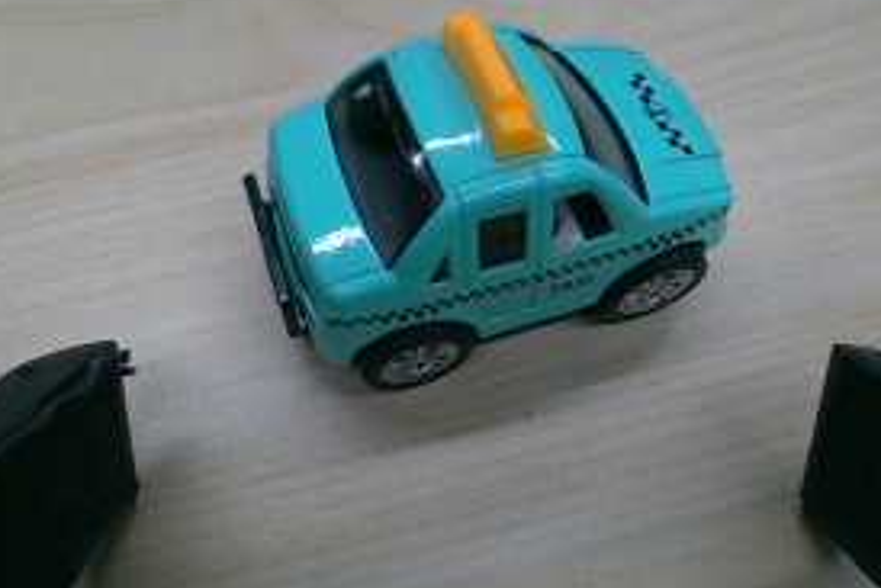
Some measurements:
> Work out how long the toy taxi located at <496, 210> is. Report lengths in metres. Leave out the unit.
0.065
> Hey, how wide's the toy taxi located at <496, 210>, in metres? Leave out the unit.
0.040
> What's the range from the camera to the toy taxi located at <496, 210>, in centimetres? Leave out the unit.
8.2
